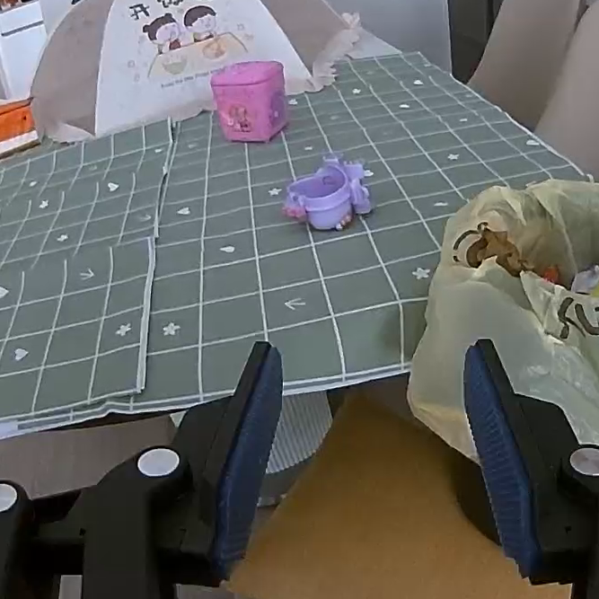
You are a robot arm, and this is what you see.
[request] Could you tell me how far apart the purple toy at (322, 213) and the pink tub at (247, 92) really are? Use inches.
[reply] 10.4 inches
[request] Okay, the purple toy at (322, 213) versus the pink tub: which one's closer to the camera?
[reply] The purple toy
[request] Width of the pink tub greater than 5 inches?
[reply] No
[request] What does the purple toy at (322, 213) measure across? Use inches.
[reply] 2.8 inches
